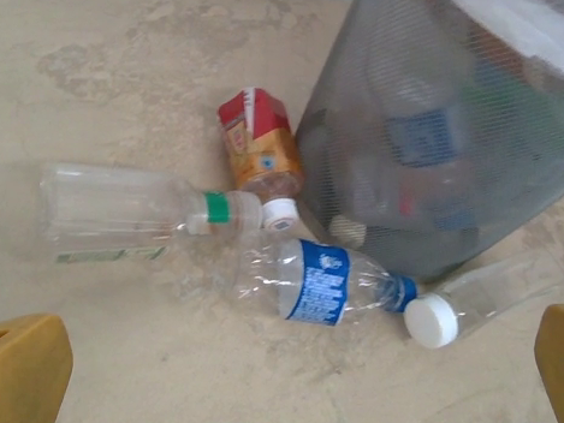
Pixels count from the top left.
Could you check whether the gripper is right or left of the green label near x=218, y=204 in this image? Format: JSON
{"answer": "right"}
If the gripper were moved 42 cm forward, would its fingertips stop short of the green label? Format: JSON
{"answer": false}
